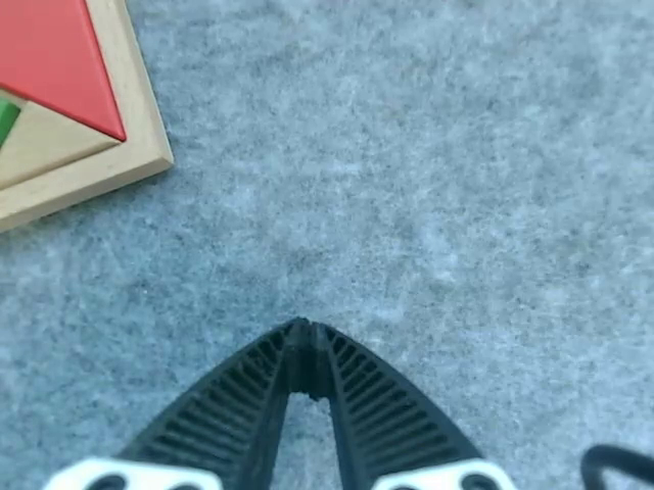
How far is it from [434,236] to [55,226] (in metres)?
0.121

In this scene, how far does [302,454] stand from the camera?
0.133 metres

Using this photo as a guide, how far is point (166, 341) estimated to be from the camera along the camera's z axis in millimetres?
141

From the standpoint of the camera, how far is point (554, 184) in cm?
13.9

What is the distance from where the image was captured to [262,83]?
0.151 m

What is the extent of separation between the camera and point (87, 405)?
13.9 centimetres

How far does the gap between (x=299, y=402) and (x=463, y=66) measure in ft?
0.379

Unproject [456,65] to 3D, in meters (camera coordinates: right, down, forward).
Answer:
(0.037, -0.057, 0.147)

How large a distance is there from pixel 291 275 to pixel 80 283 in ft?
0.220

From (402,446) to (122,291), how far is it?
0.102 metres

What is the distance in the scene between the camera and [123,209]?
0.148 m

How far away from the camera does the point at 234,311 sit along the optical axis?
14.1 centimetres

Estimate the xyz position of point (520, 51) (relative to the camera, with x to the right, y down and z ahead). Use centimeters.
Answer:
(5.7, -6.1, 14.6)

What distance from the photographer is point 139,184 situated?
14.9 cm

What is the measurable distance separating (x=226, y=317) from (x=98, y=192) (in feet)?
0.185

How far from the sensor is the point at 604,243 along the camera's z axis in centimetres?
13.5

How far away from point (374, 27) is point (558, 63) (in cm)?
5.9

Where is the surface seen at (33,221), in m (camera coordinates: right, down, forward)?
(-0.100, -0.008, 0.150)
